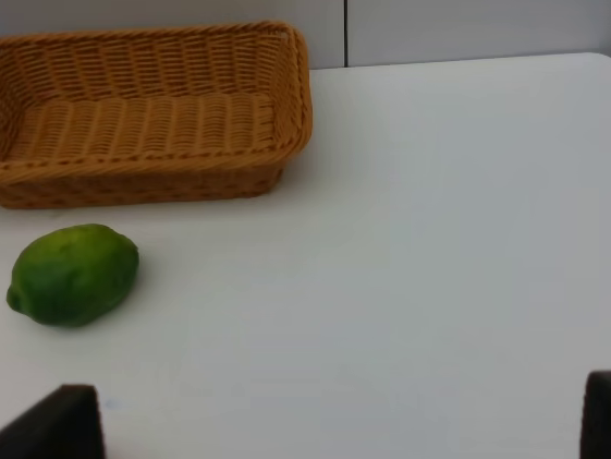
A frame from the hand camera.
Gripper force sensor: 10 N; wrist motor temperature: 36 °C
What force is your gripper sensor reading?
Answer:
My gripper force sensor is reading 10 N.
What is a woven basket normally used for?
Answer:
It is normally used for holding or carrying things such as fruit or bread.
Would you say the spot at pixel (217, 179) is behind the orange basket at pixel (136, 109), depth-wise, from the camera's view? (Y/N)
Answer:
N
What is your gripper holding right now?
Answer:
Nothing, it's empty.
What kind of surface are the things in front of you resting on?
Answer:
They are resting on a smooth, plain white tabletop.
